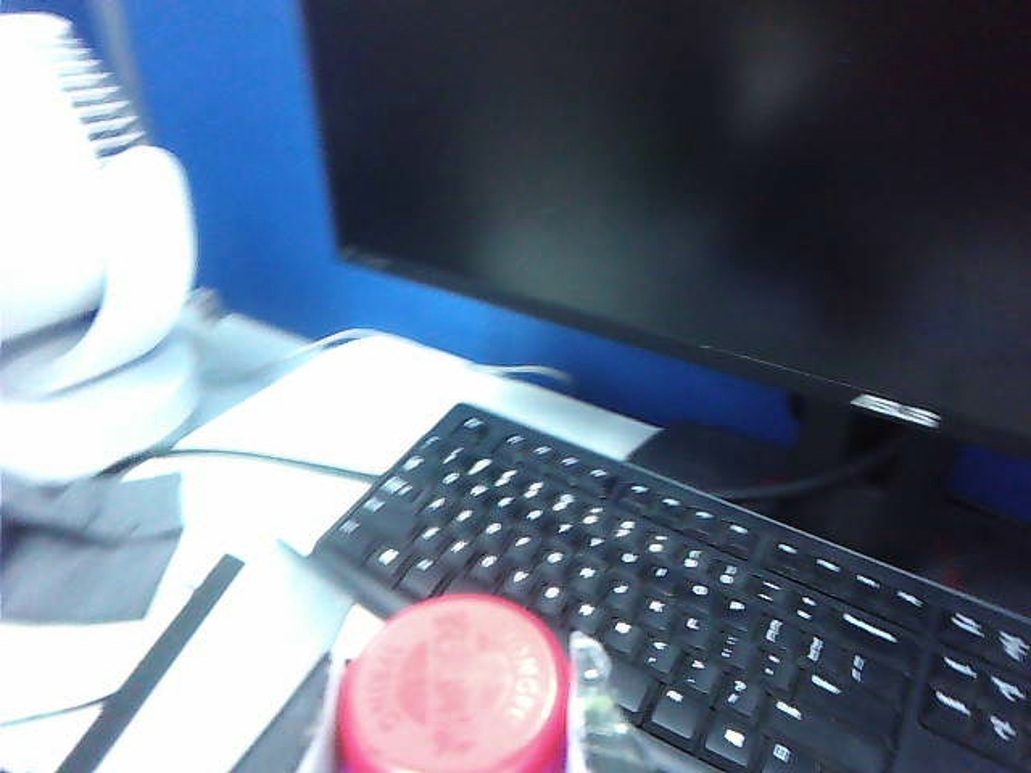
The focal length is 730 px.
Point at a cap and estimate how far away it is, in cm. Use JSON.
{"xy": [453, 683], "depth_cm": 8.6}
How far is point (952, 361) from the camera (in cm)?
28.7
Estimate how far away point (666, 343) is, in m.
0.349
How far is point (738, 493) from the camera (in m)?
0.407
